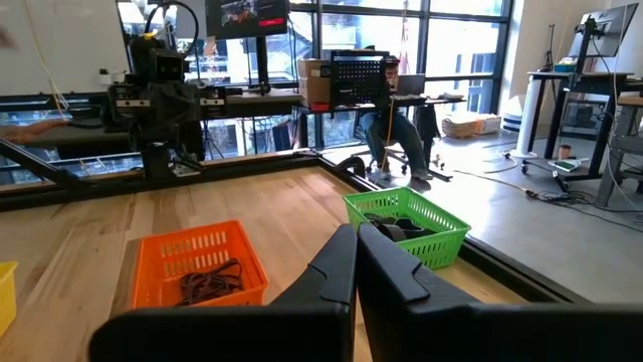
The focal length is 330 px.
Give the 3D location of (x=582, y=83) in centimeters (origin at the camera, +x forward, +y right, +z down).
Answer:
(291.7, 229.3, -88.2)

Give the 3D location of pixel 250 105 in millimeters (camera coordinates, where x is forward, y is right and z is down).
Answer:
(1038, -245, -244)

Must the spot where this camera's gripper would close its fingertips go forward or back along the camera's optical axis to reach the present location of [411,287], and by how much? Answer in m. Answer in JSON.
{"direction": "back", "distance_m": 0.045}

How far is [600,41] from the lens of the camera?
2663 mm

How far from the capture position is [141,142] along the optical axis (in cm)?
64.0

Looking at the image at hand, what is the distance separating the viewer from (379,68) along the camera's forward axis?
2.696 meters

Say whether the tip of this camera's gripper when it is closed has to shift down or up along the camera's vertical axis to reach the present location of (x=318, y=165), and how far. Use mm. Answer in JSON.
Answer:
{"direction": "up", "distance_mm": 60}

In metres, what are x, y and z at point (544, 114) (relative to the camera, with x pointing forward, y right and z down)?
(4.010, 2.675, -0.837)

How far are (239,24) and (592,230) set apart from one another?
8.213ft

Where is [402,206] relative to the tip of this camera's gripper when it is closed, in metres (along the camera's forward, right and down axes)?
(0.404, 0.107, 0.020)

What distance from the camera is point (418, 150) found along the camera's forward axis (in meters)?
3.172

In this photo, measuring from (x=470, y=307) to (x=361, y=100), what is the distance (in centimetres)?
277.3

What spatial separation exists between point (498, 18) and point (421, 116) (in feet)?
7.127

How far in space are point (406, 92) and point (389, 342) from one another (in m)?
3.420

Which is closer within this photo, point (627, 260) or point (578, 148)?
point (627, 260)

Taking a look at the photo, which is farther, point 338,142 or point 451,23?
point 451,23

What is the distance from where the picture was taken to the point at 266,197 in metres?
0.637

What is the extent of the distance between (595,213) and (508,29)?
3.116 meters

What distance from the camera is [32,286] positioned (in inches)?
15.10

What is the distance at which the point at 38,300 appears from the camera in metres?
0.360

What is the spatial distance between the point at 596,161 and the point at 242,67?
131.63 inches

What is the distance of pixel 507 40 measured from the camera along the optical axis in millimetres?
4489

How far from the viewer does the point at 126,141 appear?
93.0cm

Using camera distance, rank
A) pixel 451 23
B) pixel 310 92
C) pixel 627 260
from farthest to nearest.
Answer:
pixel 451 23
pixel 310 92
pixel 627 260

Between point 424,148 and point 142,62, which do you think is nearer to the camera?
point 142,62

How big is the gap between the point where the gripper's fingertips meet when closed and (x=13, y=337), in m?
0.393

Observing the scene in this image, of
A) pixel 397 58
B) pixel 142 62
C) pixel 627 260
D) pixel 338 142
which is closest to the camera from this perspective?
pixel 142 62
